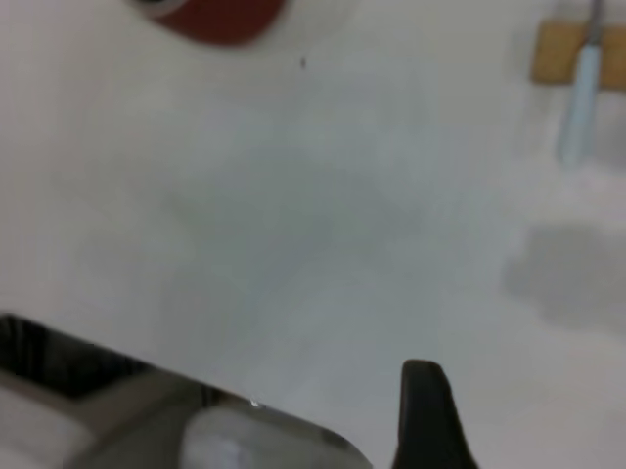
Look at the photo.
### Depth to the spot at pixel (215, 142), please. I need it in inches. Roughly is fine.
Somewhere near 17 inches.

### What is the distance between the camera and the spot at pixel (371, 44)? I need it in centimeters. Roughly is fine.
38 centimeters from the camera.

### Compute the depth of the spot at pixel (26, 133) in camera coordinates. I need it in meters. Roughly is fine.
Estimated at 0.52 meters.

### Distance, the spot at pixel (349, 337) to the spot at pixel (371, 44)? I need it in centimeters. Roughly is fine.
Roughly 19 centimeters.

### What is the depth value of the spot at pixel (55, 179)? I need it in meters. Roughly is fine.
Close to 0.51 meters.

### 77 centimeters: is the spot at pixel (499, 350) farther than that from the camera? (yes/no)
no

